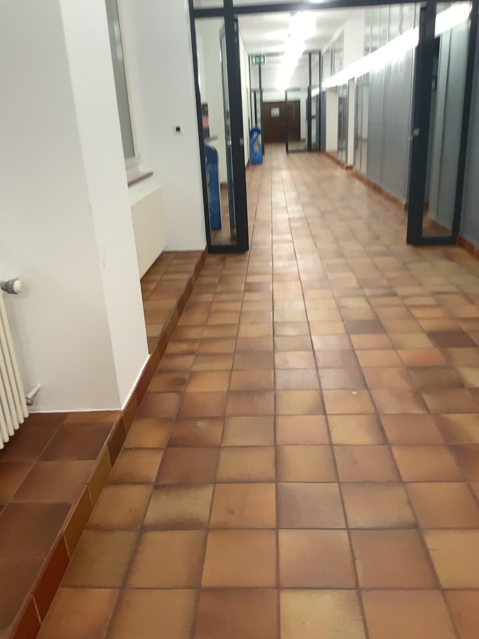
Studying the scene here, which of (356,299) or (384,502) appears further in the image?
(356,299)

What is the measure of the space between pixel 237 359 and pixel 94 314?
1079mm

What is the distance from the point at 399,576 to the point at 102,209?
178 centimetres

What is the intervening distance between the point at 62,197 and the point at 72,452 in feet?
3.41

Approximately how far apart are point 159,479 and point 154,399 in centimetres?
67

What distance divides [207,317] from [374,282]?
4.82 feet

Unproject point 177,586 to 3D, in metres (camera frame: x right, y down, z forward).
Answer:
(-0.19, 0.86, 1.66)

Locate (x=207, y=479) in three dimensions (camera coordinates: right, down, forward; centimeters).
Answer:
(-13, 67, 213)

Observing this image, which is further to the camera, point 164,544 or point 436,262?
point 436,262

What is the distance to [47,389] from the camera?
249 centimetres

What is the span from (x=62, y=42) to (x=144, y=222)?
8.16ft

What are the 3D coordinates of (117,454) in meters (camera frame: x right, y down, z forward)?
(-0.53, 0.62, 2.33)

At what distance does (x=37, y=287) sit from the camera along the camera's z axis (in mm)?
2297

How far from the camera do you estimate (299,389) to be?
9.09 feet

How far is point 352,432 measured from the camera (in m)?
2.38

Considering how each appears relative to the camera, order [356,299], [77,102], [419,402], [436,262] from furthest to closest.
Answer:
[436,262] → [356,299] → [419,402] → [77,102]

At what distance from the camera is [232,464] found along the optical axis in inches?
87.3

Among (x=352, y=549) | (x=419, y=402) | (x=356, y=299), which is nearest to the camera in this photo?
(x=352, y=549)

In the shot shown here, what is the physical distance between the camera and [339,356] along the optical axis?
3092mm

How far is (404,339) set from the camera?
10.7ft

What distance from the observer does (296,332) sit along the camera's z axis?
11.4 feet

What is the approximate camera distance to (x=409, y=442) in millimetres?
2273

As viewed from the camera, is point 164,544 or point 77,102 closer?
point 164,544
